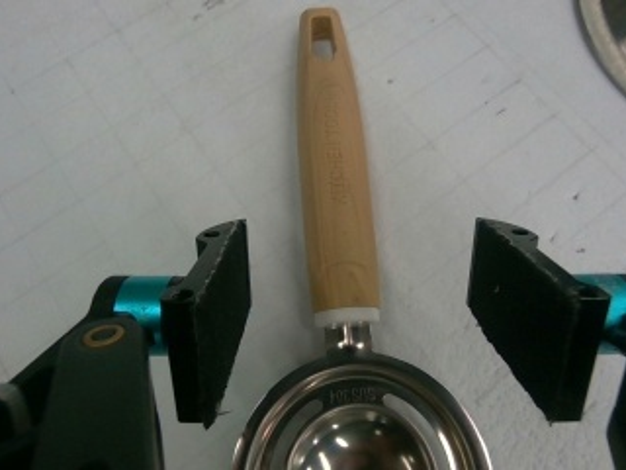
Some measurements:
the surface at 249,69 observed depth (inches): 6.7
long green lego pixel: No long green lego visible
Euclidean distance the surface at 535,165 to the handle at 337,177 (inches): 3.0
